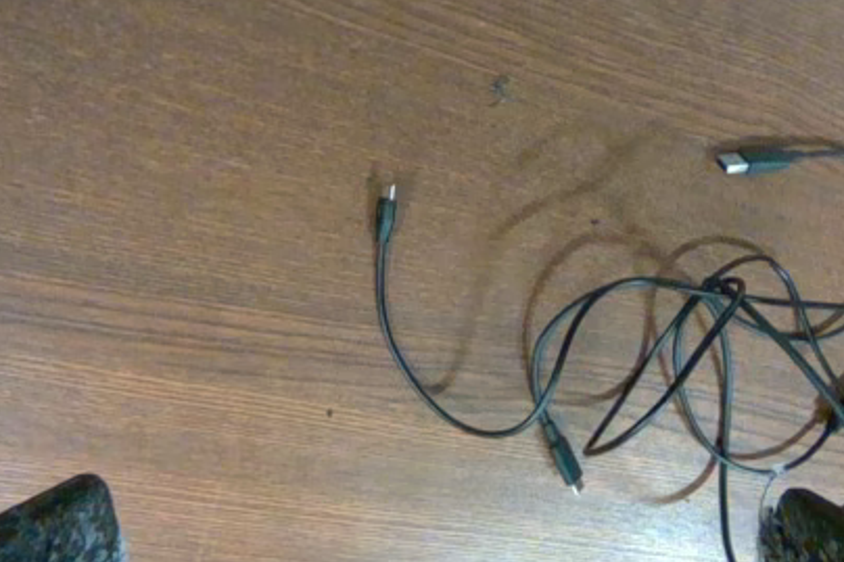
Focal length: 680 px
**how much to nudge the hand left or right for the small plug seen at (569, 466)
Give it in millimeters. Digits only. Count right as positive.**
+60

**How far forward is the small plug seen at (569, 466), measured from the fingertips along where the gripper points? Give it in millimeters. Digits only.**
212

